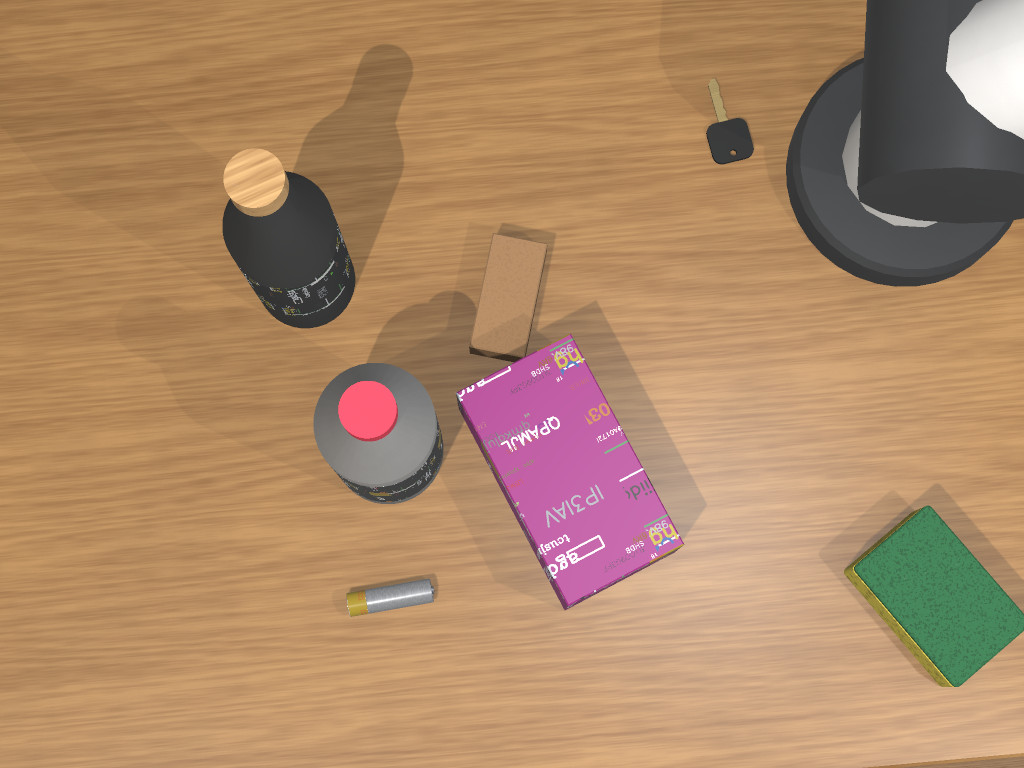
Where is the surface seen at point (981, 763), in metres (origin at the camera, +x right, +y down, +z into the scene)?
(0.456, 0.368, 1.793)

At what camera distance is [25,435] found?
1113 millimetres

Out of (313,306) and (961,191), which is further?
(313,306)

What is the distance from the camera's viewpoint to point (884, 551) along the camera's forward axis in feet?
3.485

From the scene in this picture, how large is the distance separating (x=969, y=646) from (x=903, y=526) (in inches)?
3.03

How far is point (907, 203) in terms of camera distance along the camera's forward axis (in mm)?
984

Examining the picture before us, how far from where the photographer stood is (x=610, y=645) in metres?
1.093

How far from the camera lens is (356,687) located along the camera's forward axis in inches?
42.86

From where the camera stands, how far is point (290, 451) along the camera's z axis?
3.645 ft

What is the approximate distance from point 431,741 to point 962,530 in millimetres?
340

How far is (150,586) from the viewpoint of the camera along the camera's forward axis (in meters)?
1.098

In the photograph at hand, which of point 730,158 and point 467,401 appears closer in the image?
point 467,401

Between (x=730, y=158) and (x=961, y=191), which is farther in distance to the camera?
(x=730, y=158)

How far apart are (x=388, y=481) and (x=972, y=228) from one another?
38.4 centimetres

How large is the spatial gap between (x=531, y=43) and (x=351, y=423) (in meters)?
0.323

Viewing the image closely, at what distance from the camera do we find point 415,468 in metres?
0.997

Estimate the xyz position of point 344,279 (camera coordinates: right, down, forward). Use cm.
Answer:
(-9.8, -6.1, 107.6)
